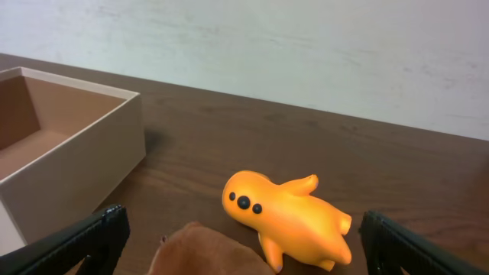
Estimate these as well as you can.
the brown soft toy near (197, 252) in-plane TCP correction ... Left by 0.04m, down by 0.09m
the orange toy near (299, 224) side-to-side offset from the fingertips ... Right by 0.05m
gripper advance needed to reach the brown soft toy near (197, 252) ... 0.07m
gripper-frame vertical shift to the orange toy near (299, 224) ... Down by 0.10m
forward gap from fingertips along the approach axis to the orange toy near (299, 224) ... 0.11m
